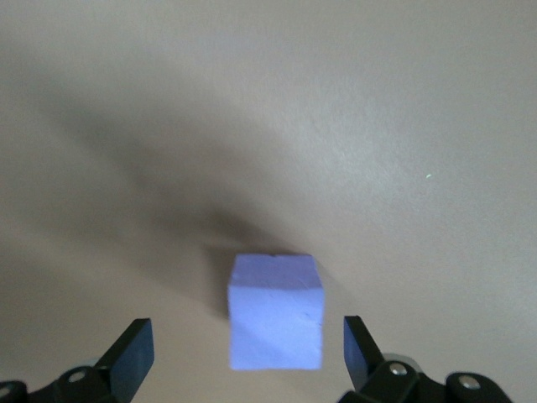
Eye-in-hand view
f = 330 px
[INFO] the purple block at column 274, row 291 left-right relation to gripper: right
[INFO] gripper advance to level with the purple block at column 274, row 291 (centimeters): 3.5
